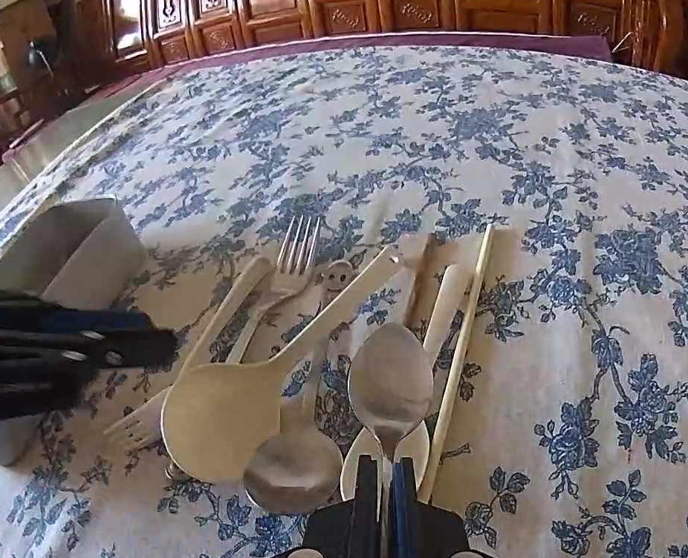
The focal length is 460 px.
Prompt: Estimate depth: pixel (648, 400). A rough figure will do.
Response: 18 cm.

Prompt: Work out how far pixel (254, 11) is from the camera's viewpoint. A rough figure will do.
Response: 135 cm.

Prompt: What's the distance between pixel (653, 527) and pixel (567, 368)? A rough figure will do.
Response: 9 cm.

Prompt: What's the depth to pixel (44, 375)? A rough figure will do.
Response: 13 cm.

